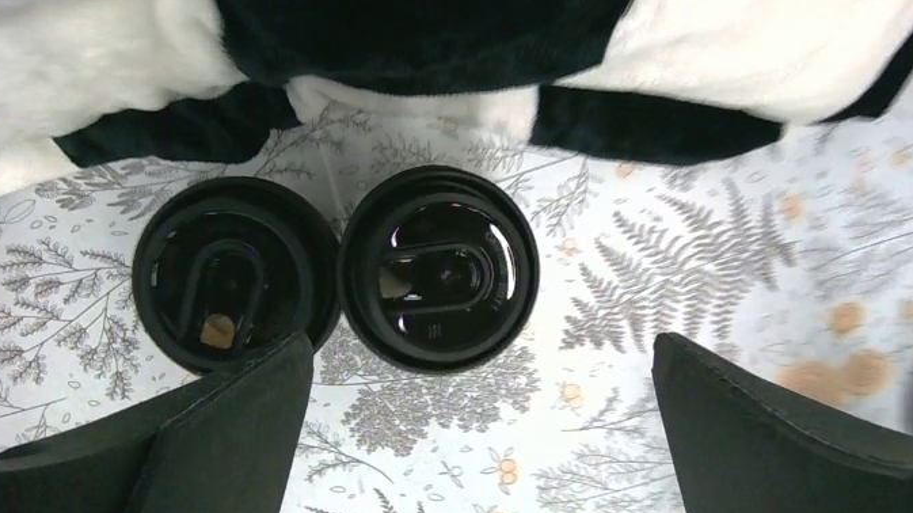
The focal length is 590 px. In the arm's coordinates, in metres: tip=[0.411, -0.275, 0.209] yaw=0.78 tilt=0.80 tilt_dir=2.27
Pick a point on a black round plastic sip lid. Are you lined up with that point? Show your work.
Black round plastic sip lid: at (437, 274)
Spot straight below the gripper: (469, 292)
Offset right in the image ≈ -0.013 m
Offset up in the image ≈ 0.006 m
Image right, in the arm's axes = (cos(yaw), sin(yaw)) = (cos(0.78), sin(0.78)) = (0.711, 0.703)
Image up, in the arm's axes = (-sin(yaw), cos(yaw)) = (-0.703, 0.711)
Move = offset right × image right + offset up × image up = -0.013 × (0.711, 0.703) + 0.006 × (-0.703, 0.711) = (-0.013, -0.005) m
Goal = tip + move = (0.411, -0.275) + (-0.013, -0.005) = (0.398, -0.280) m
Length of the move = √((-0.013)² + (-0.005)²) = 0.014 m
Lined up (within 0.02 m)? 0.014 < 0.02, so yes
